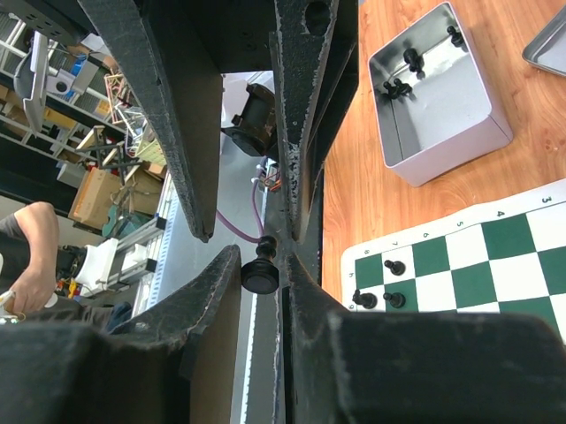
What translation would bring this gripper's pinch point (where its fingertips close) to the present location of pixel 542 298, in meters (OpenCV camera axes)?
(0.214, 0.051, 0.152)

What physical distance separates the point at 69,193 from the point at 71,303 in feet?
11.52

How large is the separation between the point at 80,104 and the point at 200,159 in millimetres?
4524

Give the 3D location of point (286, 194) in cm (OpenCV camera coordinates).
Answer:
(0.1, -0.6, 13.5)

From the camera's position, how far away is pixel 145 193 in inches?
121.24

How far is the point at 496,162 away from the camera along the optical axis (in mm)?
372

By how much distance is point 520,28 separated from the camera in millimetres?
408

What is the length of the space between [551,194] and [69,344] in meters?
0.38

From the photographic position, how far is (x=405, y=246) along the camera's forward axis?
411 mm

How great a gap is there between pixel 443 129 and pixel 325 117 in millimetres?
324

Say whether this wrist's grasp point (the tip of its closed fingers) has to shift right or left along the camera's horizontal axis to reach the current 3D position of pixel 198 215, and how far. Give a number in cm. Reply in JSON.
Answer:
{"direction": "left", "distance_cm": 2.4}

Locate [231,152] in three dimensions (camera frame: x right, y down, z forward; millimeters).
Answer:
(-111, -129, 816)

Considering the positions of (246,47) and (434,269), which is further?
(434,269)

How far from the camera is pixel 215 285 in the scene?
10.2cm

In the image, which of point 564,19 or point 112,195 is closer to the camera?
point 564,19

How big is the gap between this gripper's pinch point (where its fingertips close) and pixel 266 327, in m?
0.40

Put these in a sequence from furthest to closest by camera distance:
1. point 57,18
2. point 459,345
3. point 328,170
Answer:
point 328,170 > point 57,18 > point 459,345

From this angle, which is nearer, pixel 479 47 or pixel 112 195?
pixel 479 47

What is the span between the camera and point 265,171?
67.0 centimetres

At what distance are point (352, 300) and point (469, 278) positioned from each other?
115 millimetres

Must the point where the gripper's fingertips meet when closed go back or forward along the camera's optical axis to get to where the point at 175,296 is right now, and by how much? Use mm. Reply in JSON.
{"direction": "back", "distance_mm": 54}

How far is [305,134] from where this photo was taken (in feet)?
0.41

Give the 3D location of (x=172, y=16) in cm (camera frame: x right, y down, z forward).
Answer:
(-3.8, -6.7, 12.8)

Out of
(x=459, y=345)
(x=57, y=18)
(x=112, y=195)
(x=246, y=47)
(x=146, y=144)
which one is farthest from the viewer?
(x=112, y=195)

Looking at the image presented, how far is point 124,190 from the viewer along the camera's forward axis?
327.4 centimetres

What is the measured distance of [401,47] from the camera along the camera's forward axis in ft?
1.63

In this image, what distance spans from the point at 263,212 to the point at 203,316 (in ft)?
1.81
